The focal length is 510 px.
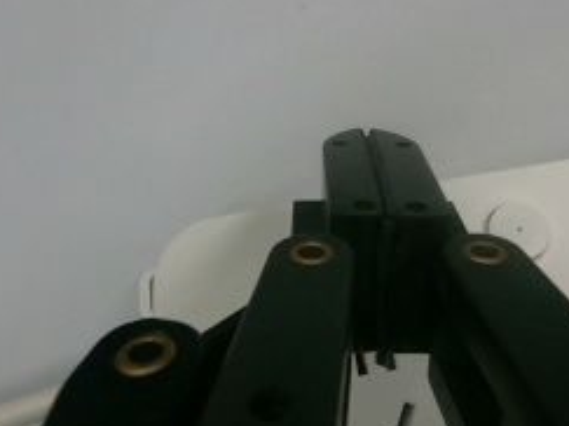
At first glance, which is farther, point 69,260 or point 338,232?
point 69,260

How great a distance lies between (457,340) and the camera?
0.076 metres

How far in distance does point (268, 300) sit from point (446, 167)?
0.110 metres

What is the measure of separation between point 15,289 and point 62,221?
2.4cm

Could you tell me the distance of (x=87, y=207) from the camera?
172mm

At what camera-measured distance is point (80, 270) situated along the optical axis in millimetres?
164

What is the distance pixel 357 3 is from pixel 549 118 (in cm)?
8.2

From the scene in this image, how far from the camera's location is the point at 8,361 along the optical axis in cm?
15.6

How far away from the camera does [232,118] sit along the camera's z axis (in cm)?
17.7

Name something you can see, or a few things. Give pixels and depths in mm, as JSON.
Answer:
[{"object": "round button", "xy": [518, 228], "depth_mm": 118}]

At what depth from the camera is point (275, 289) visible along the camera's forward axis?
70mm

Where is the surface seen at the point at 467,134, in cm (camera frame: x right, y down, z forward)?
(6.1, -2.6, 16.3)

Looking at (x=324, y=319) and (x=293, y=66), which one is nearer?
(x=324, y=319)

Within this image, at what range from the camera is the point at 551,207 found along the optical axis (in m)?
0.119

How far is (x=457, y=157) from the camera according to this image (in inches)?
6.30

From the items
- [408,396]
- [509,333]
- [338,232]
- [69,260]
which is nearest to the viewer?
[509,333]

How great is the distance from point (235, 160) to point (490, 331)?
0.401 ft

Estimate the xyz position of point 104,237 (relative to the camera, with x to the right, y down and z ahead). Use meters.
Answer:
(-0.057, 0.008, 0.167)
